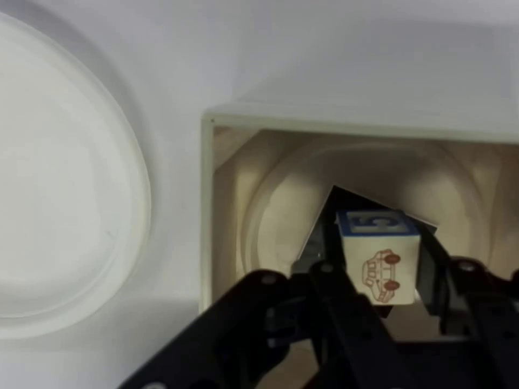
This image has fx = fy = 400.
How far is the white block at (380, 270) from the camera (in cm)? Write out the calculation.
True size ≈ 3.9 cm
Edges: (378, 210), (382, 305)
Size in the image = sqrt((382 - 378)^2 + (305 - 210)^2) = 95 px
Distance = focal length * true size / size in the image = 400 * 3.9 / 95 = 16.4 cm
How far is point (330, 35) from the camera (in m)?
0.170
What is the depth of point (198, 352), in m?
0.090
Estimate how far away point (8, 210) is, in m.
0.188
